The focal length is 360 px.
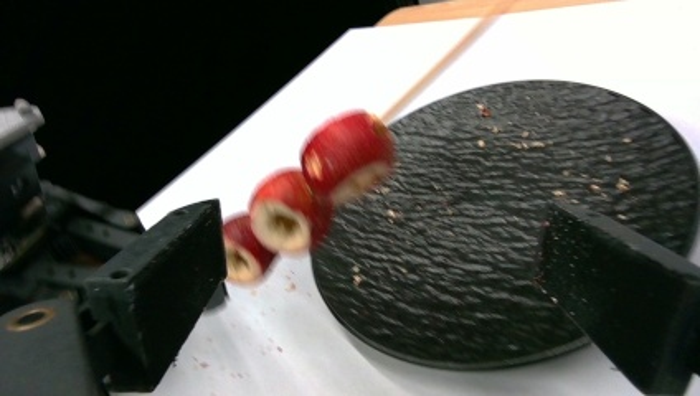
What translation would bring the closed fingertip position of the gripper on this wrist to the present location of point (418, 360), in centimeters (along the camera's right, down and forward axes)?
(2.1, 6.5, 4.4)

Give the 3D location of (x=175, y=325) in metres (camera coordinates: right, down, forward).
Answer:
(-0.035, 0.026, 0.073)

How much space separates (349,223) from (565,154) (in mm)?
140

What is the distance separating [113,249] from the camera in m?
0.190

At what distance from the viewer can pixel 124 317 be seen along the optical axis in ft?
0.198

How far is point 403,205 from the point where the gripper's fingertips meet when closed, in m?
0.137

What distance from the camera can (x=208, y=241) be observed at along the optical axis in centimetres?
8.7

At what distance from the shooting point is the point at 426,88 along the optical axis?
358 millimetres

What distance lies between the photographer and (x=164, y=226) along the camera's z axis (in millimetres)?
79

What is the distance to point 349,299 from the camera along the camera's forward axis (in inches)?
7.94

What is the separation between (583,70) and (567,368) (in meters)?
0.221

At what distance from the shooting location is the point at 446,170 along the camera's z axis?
0.250 m

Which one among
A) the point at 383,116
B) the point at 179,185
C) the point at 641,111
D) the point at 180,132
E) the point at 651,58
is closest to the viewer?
the point at 641,111

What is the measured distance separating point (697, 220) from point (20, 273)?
30.5cm

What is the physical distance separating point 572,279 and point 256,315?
0.718 feet

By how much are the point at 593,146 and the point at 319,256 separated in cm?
17.4

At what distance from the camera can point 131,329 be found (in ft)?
0.201

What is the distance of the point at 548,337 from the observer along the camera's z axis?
0.459ft

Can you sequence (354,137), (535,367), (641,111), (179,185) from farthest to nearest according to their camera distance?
(179,185), (641,111), (535,367), (354,137)

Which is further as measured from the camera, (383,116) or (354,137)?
(383,116)

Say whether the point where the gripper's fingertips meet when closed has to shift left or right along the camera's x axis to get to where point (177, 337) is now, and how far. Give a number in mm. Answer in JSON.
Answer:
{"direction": "left", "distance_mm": 44}

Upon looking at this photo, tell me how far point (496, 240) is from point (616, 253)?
127 millimetres

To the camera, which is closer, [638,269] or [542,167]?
[638,269]

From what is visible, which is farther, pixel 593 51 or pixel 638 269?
pixel 593 51

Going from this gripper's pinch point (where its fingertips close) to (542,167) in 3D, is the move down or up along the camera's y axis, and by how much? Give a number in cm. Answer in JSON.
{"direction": "up", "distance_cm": 2.4}

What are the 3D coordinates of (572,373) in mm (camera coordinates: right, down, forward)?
(92, 73, 147)

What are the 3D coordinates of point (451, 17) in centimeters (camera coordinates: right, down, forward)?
(13.0, -22.9, 45.4)
